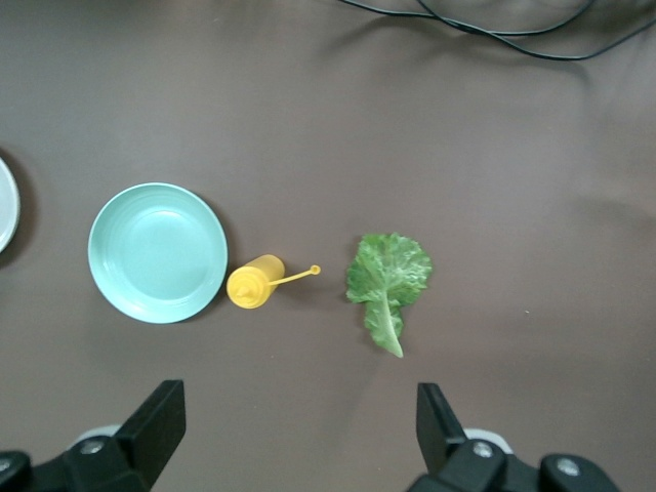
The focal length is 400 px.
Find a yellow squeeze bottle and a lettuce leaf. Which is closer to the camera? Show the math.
Yellow squeeze bottle: pixel (253, 282), depth ≈ 43.2 cm
Lettuce leaf: pixel (387, 274), depth ≈ 56.1 cm
Depths: 43.2 < 56.1
Closer to the camera: yellow squeeze bottle
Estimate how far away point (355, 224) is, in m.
0.574
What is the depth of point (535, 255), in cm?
57.3
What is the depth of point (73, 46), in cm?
56.2
